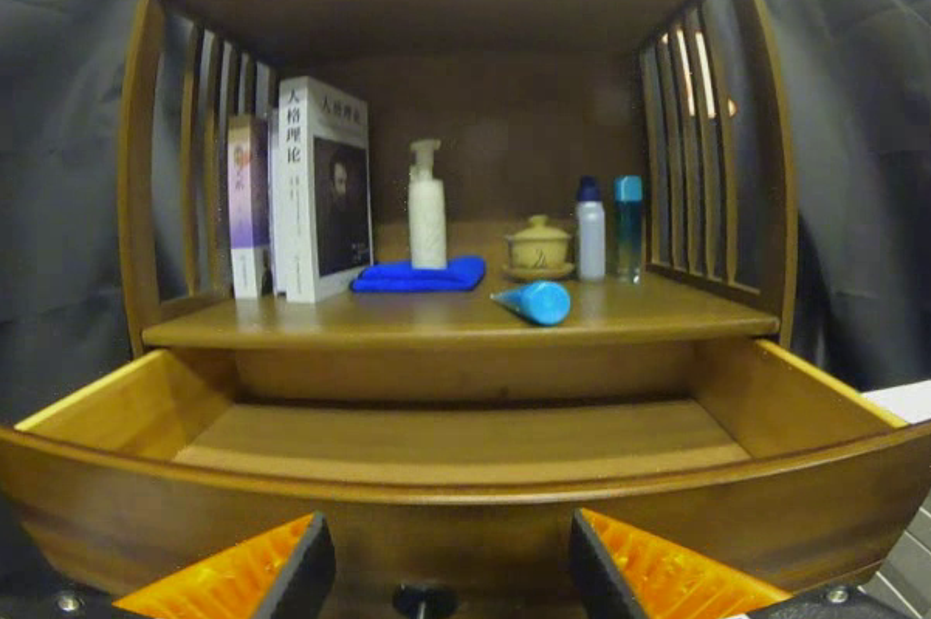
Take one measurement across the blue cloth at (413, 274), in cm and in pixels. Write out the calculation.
Actual size ≈ 13.6 cm
Endpoints: (361, 274), (484, 274)
Size in pixels = 484 − 361 = 123 px
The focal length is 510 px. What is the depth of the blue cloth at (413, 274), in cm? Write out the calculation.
Distance from the camera = focal length × actual size / size in pixels = 510 × 13.6 / 123 = 56.4 cm
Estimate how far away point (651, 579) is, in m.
0.098
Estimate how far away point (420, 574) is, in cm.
15.4
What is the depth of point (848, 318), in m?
0.914
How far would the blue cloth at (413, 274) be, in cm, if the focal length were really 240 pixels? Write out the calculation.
Distance from the camera = focal length × actual size / size in pixels = 240 × 13.6 / 123 = 26.5 cm
